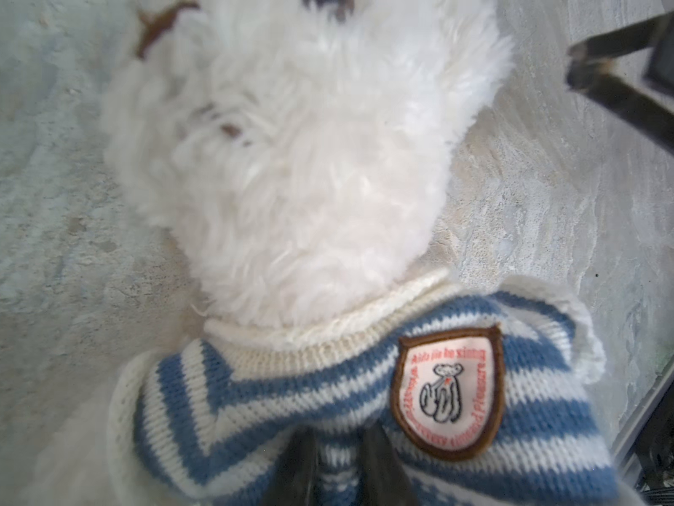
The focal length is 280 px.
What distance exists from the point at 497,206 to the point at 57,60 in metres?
0.261

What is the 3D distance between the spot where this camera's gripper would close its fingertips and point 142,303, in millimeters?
97

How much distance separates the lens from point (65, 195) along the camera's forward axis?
0.119 meters

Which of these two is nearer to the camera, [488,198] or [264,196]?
[264,196]

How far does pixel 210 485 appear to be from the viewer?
0.078 meters

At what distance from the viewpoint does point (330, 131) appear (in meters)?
0.072

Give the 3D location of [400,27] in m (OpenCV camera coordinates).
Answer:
(0.018, -0.060, 0.084)

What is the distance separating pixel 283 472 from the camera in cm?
6.4

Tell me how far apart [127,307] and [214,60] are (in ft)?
0.335

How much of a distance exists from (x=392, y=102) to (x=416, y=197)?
0.98 inches

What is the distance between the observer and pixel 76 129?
12.3 centimetres

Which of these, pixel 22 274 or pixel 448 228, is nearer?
pixel 22 274

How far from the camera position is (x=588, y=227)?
260mm

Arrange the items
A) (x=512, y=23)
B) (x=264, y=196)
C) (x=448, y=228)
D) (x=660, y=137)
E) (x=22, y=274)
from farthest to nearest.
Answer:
1. (x=512, y=23)
2. (x=448, y=228)
3. (x=660, y=137)
4. (x=22, y=274)
5. (x=264, y=196)

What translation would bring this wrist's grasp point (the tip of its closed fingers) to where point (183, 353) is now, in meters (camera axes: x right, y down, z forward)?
(-0.051, -0.024, 0.003)

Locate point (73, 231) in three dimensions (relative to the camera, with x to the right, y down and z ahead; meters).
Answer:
(-0.110, -0.008, 0.118)

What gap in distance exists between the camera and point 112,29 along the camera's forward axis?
0.134m

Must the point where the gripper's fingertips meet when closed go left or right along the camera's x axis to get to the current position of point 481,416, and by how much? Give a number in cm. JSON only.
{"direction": "right", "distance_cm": 4.0}

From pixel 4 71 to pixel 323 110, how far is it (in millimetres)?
142

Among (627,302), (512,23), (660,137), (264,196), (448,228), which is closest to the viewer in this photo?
(264,196)

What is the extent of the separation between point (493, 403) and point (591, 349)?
48 millimetres

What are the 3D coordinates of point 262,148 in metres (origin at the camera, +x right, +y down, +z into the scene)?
(-0.018, -0.023, 0.070)

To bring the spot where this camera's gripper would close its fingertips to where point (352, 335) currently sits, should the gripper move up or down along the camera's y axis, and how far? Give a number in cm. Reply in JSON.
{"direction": "up", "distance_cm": 3.4}

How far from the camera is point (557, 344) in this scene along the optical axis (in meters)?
0.088

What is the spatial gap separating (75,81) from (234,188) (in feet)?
0.383

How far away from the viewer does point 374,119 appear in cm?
7.7
